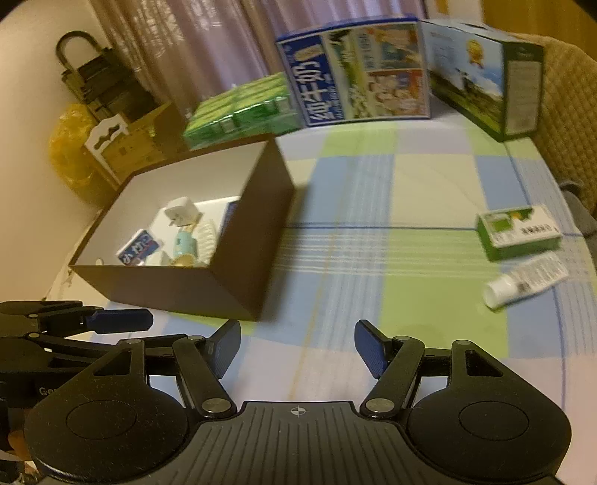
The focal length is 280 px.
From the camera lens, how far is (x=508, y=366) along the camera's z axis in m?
0.208

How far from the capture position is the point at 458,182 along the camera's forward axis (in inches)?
14.58

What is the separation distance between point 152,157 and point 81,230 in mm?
798

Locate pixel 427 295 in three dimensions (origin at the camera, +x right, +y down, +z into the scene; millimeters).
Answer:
(144, 43, 289)

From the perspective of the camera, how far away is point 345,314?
0.309 metres

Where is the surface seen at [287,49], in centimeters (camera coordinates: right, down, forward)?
(-2.4, -40.9, 43.5)

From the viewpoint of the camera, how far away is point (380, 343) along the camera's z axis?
96 millimetres

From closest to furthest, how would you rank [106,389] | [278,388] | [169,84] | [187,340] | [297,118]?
[106,389] → [187,340] → [278,388] → [297,118] → [169,84]

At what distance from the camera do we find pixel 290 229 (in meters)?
0.417

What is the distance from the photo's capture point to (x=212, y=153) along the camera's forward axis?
432 mm

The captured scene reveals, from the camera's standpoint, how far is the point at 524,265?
24.8 cm

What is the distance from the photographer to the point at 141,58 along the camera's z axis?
51.10 inches

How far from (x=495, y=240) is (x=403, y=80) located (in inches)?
14.46

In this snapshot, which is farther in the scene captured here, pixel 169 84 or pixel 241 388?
pixel 169 84

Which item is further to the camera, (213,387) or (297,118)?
(297,118)

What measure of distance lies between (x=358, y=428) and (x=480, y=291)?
0.954 ft

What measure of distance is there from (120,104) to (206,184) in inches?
63.67

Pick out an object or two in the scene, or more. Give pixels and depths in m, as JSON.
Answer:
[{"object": "yellow bag", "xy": [71, 149], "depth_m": 1.041}, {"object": "small green-and-white carton", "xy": [518, 231], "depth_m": 0.259}]
